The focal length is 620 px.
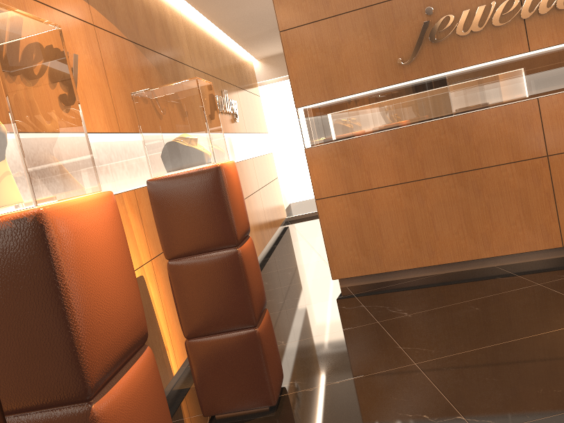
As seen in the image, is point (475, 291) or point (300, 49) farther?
point (300, 49)

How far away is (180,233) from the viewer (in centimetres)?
354

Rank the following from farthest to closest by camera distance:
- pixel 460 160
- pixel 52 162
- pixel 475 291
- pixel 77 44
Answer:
pixel 460 160
pixel 475 291
pixel 77 44
pixel 52 162

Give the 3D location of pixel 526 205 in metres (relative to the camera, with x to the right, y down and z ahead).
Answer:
(2.20, -0.05, 5.59)

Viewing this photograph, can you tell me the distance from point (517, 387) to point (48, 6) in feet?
11.1

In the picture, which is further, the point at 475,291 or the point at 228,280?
the point at 475,291

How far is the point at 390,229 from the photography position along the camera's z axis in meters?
5.97

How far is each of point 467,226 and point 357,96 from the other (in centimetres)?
159

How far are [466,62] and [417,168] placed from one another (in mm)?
1028

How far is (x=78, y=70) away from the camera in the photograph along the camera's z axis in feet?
12.4

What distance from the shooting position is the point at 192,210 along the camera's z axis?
352 cm

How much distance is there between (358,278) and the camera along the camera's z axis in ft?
20.3

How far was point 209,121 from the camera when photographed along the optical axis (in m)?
3.54

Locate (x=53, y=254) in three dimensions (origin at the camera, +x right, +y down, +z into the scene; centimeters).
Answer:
(-54, 10, 144)

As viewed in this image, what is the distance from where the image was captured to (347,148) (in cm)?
596

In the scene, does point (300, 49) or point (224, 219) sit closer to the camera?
point (224, 219)

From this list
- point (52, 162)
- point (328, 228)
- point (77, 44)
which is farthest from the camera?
point (328, 228)

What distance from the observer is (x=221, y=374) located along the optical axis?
3.63m

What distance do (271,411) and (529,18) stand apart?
156 inches

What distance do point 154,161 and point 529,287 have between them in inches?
125

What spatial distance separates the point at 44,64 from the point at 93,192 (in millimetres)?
376

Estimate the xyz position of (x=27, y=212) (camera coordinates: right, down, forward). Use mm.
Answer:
(-596, 3, 1431)

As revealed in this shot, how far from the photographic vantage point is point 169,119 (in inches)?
138
